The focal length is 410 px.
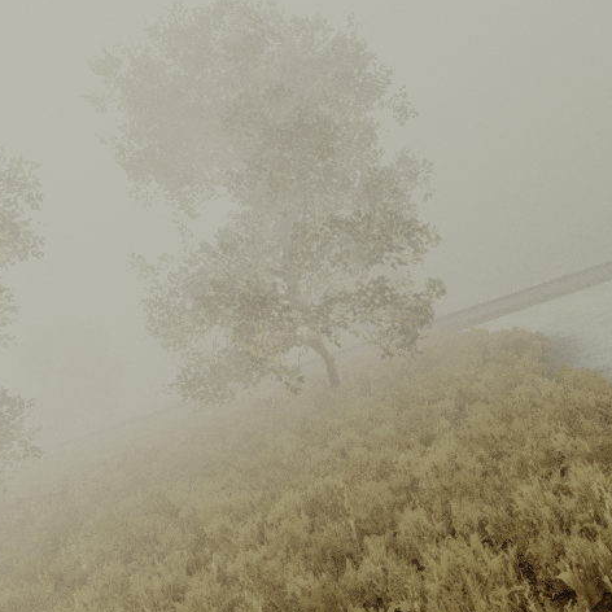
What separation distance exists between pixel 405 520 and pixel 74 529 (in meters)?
9.08

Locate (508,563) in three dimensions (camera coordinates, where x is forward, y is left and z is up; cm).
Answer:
(379, -180, -224)

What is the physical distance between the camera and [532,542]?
12.6ft

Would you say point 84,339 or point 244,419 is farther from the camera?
point 84,339

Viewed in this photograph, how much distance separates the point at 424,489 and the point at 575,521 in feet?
6.05

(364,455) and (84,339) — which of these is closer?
(364,455)

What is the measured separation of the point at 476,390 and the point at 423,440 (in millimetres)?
2170

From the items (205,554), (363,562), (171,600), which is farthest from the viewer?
(205,554)

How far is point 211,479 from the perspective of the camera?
9.93 meters

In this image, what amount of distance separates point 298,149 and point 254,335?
6.06 metres

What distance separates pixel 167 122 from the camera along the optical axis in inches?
680

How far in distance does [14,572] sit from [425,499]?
7.80 m

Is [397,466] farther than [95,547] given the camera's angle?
No

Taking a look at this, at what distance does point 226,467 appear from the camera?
10.0 meters

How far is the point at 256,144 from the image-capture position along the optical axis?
48.4 feet

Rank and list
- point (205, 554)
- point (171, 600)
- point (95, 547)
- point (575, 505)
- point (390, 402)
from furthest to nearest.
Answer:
point (390, 402), point (95, 547), point (205, 554), point (171, 600), point (575, 505)

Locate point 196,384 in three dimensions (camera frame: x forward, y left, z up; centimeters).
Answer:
(1783, 443, -311)

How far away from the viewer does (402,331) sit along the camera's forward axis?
15244 mm

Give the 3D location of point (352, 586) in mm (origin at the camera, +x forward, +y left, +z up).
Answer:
(4160, -451, -2592)

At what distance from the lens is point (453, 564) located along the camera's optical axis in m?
3.70
